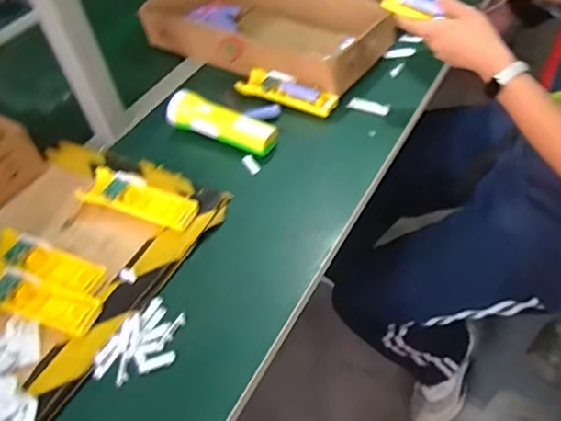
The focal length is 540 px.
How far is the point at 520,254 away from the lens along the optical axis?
81.8 centimetres

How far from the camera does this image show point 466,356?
3.932 feet

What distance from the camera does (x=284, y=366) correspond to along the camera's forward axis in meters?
1.279

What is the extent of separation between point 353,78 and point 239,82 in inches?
7.23

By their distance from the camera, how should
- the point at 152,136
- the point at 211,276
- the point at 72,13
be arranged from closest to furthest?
the point at 211,276 → the point at 72,13 → the point at 152,136

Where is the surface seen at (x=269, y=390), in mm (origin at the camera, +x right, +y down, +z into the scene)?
(-25, 420, 1261)

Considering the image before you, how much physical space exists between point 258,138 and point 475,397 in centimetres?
86.2

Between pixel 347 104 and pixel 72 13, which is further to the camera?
pixel 347 104

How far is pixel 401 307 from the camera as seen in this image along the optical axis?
90.6 centimetres

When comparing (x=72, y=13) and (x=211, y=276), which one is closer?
(x=211, y=276)

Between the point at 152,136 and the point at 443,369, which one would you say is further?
the point at 443,369

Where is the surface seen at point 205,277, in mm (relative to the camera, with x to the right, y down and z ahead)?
(-89, 80, 652)

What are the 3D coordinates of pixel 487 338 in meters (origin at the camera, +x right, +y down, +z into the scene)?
(0.466, 0.288, 1.186)

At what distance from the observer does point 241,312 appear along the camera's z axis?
62.0cm

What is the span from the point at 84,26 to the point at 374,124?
426mm

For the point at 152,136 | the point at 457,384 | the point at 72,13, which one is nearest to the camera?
the point at 72,13

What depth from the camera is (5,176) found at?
74.4 centimetres

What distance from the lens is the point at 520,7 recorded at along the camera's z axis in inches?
73.37

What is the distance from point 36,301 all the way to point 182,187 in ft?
0.737

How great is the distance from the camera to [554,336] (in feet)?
4.411

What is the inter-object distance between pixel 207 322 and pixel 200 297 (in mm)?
33

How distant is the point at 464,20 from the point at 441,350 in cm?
72.3

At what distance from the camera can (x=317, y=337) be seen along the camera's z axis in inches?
51.31
